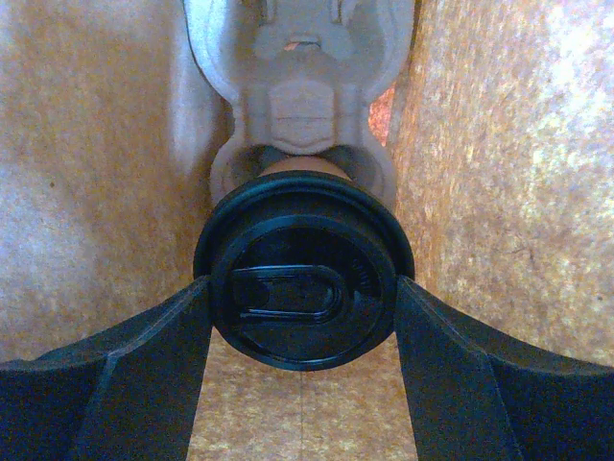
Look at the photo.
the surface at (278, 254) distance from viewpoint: 13.1 cm
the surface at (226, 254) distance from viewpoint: 12.9 cm
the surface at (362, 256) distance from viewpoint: 13.2 cm
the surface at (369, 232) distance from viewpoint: 13.4 cm
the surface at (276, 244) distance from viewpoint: 13.1 cm
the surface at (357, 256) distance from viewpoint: 13.2 cm
